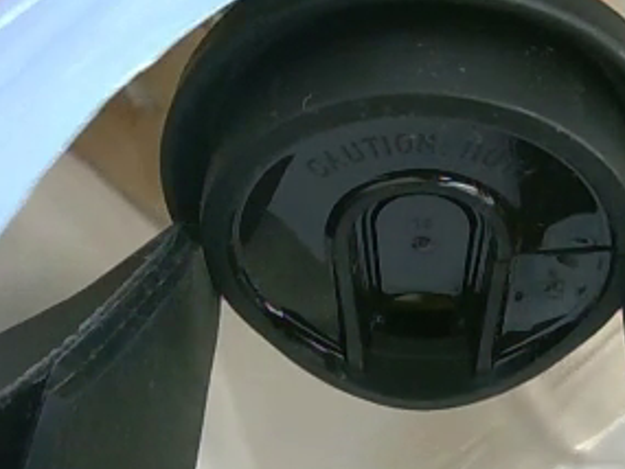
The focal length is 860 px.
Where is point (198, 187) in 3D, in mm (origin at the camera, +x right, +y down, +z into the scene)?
(-18, -8, 147)

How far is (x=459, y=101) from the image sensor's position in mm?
115

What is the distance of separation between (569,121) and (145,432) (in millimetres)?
68

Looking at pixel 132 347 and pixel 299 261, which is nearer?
pixel 132 347

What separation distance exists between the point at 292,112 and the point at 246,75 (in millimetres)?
15

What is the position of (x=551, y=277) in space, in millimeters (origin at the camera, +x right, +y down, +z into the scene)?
(39, 7, 139)

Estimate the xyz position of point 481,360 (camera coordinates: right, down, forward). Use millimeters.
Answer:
(30, 22, 151)

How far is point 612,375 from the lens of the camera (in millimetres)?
190

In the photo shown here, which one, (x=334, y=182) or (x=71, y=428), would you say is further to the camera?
(x=334, y=182)

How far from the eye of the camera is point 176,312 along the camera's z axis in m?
0.118

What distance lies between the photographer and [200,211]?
0.137 meters

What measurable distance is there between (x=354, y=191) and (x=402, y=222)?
0.035ft

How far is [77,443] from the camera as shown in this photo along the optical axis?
0.291ft

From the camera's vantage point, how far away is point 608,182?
0.398 ft

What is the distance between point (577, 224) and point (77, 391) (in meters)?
0.078

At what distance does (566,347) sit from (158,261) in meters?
0.071

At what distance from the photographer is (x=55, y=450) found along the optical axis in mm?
84

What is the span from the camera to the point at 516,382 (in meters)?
0.153

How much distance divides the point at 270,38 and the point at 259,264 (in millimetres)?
38

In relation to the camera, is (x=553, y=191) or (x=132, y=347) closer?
(x=132, y=347)

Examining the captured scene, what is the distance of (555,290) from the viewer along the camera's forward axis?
14.1 cm
